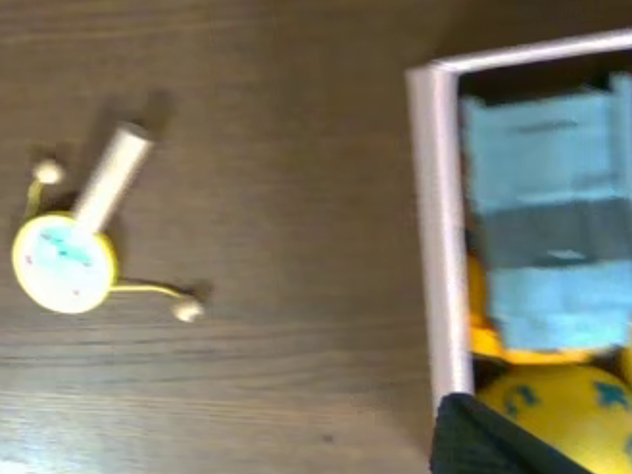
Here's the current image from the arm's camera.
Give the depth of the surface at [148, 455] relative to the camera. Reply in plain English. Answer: The surface at [148, 455] sits 31.8 cm from the camera.
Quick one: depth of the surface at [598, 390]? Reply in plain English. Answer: The surface at [598, 390] sits 24.0 cm from the camera.
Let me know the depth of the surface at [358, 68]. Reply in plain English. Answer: The surface at [358, 68] lies at roughly 26.3 cm from the camera.
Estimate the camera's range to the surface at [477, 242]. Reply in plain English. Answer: From where the picture was taken, the surface at [477, 242] is about 21.2 cm away.
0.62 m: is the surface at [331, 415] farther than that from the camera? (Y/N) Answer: N
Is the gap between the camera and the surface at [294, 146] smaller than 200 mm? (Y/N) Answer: N
